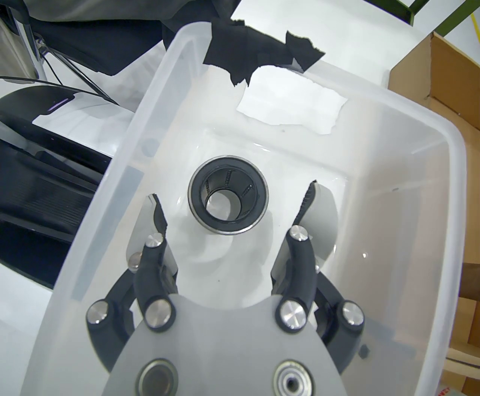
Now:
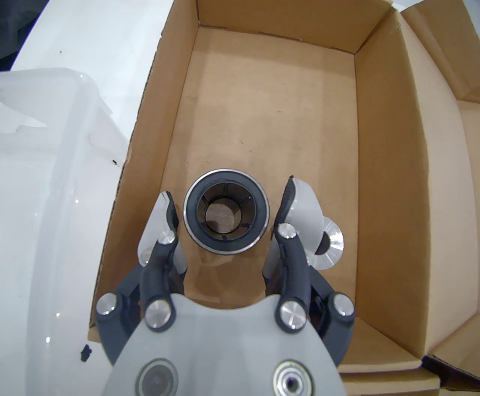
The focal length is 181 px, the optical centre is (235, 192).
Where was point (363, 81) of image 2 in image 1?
out of view
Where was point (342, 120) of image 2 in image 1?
out of view
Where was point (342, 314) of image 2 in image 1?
on the gripper
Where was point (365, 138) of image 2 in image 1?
out of view
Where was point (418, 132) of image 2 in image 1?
out of view
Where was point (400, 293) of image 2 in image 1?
out of view
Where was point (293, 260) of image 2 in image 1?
on the gripper
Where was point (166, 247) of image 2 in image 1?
on the gripper
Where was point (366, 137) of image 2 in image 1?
out of view
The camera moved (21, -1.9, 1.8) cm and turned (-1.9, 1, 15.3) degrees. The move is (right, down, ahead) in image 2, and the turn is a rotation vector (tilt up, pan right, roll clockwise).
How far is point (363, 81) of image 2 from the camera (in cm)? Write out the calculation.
In image 1: out of view, so can't triangulate
Estimated depth ≈ 19.8 cm
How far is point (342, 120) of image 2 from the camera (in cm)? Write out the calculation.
In image 1: out of view, so can't triangulate
Estimated depth ≈ 20.1 cm
